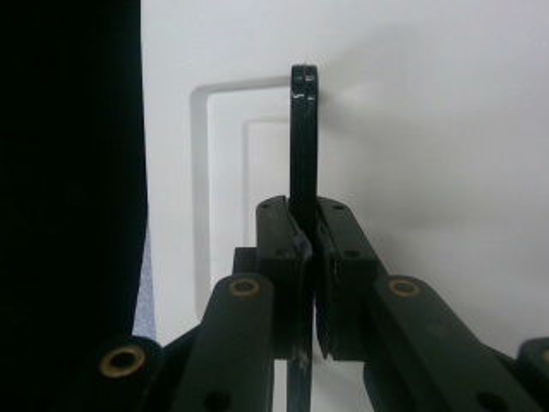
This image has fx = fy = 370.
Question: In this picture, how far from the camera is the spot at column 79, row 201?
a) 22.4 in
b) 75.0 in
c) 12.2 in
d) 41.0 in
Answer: d)

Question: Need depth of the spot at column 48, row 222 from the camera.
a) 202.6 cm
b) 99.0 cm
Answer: b)

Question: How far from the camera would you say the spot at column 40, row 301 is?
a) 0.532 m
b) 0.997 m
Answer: b)

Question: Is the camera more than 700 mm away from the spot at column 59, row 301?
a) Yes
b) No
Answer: a)

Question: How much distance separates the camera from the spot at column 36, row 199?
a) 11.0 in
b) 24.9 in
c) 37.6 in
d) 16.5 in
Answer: c)

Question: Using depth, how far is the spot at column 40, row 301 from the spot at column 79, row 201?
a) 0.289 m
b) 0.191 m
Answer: a)

